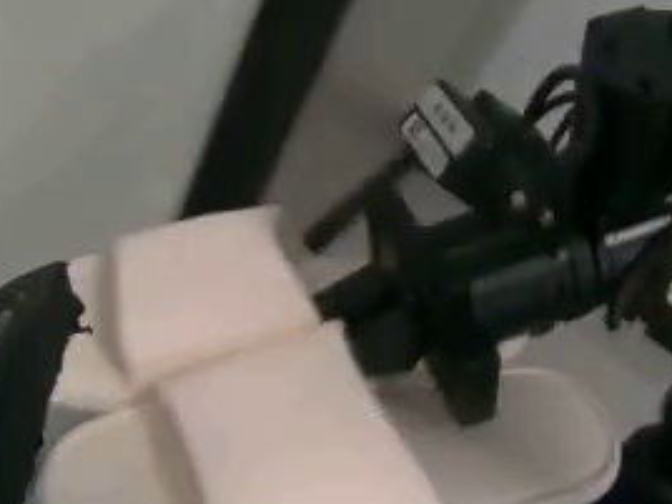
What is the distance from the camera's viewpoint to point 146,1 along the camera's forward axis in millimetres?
297

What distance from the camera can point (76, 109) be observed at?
0.932 ft

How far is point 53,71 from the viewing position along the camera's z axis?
0.26m

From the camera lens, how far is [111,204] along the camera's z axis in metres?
0.34

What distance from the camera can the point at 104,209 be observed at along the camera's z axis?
33.8 cm

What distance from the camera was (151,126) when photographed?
34.1 centimetres

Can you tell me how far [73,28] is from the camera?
0.862 feet
